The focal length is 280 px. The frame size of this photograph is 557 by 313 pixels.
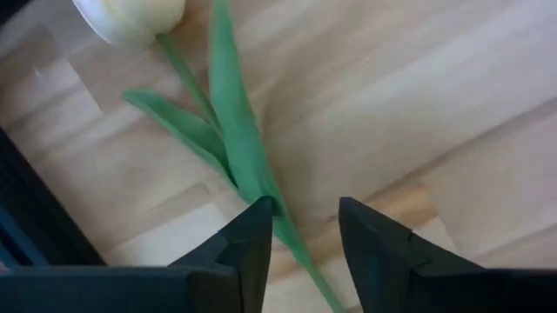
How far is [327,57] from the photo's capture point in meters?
0.110

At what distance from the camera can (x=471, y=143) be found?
11.2 centimetres

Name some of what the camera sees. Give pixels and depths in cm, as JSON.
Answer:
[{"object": "cream tulip", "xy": [131, 18], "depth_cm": 8.9}, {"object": "stem", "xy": [287, 235], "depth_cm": 12.5}]

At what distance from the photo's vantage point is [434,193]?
118 mm

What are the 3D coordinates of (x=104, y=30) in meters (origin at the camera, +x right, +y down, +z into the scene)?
(-0.060, -0.043, 0.094)

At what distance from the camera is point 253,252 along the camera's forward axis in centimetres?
7.1

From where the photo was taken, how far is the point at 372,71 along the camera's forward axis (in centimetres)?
10.9

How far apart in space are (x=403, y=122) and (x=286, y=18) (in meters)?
0.061

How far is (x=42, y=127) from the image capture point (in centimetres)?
12.6

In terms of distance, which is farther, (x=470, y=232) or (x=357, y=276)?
(x=470, y=232)

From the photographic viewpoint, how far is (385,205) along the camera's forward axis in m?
0.121

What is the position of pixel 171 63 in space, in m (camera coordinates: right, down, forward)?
(-0.045, -0.039, 0.115)

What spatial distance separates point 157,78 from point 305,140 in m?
0.067

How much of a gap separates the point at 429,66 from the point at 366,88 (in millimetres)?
25

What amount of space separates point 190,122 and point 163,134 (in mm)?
14

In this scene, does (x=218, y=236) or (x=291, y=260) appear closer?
(x=218, y=236)

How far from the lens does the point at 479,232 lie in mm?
120
